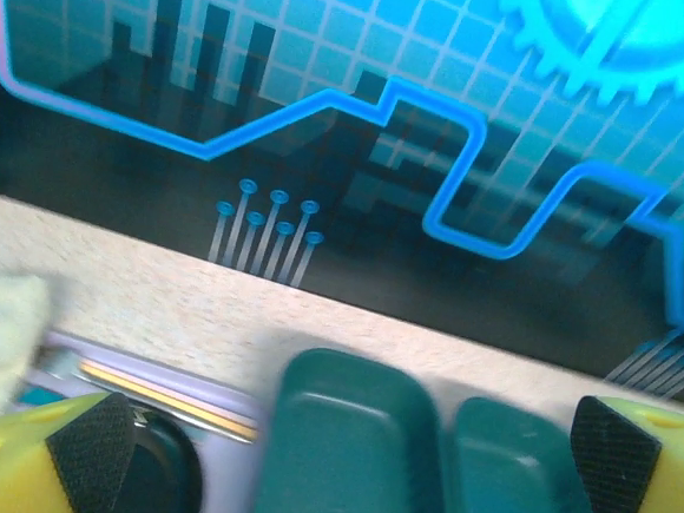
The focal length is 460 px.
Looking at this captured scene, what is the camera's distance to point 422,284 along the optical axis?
0.60 meters

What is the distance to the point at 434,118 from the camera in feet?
1.52

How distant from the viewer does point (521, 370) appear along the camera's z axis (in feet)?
2.12

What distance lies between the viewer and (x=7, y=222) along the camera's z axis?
0.52m

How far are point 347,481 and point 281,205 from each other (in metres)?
0.30

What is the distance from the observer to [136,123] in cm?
48.2

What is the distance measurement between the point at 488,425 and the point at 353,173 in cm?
31.4

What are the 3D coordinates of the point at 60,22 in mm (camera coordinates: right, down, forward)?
(-263, -218, 424)

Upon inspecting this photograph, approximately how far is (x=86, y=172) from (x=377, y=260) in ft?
1.17

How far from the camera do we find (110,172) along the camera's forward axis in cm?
52.0

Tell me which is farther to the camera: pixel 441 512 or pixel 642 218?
pixel 642 218

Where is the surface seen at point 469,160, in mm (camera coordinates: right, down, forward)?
(138, -103, 492)

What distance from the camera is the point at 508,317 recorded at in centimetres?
62.7

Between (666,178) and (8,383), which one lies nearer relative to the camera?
(8,383)

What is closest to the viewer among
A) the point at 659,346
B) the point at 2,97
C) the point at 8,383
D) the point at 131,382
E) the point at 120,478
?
the point at 120,478

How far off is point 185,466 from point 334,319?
0.857ft

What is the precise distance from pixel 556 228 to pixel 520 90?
0.586 feet

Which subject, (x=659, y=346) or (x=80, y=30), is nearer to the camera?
(x=80, y=30)

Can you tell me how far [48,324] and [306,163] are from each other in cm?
30.3

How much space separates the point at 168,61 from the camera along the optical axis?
44.2 centimetres

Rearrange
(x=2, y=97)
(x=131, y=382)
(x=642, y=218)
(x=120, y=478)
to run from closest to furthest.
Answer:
(x=120, y=478) < (x=131, y=382) < (x=2, y=97) < (x=642, y=218)

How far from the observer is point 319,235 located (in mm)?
558

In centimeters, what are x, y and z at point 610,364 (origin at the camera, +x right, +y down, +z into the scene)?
(39.9, 16.1, 67.6)
